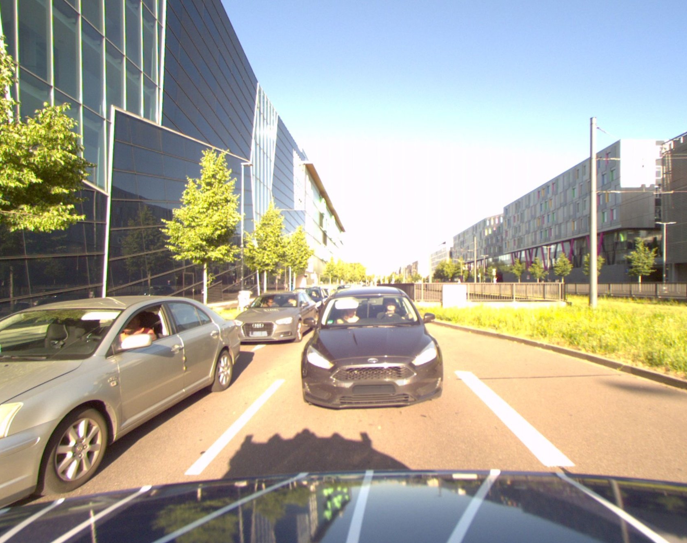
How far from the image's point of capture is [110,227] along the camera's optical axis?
17840 mm

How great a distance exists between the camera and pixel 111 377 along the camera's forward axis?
3492 mm

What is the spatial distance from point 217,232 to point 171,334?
11625mm

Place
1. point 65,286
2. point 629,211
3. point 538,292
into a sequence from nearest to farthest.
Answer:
1. point 65,286
2. point 538,292
3. point 629,211

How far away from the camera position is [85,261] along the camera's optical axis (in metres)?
16.3

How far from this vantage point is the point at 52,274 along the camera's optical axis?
48.3 ft

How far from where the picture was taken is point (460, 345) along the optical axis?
31.0 ft

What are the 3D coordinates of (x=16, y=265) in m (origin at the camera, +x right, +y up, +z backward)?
(-10.82, 0.16, -13.32)

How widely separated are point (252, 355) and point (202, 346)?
4282 millimetres

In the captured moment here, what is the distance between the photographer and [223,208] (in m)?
17.1

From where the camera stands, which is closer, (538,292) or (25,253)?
(25,253)

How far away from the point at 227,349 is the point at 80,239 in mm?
13674

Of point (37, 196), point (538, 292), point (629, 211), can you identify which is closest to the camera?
point (37, 196)

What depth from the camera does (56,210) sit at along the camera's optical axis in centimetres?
746

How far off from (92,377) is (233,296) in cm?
2999

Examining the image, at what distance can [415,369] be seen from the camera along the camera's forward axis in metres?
4.16

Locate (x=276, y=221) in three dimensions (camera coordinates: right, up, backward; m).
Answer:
(-4.61, 3.52, -27.06)

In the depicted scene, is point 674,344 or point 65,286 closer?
point 674,344

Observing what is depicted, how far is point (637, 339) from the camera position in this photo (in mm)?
9045

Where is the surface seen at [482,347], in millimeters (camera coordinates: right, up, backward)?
(3508, -1897, -8988)

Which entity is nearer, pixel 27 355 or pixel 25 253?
pixel 27 355

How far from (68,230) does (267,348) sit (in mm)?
5053

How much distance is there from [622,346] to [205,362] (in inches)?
305
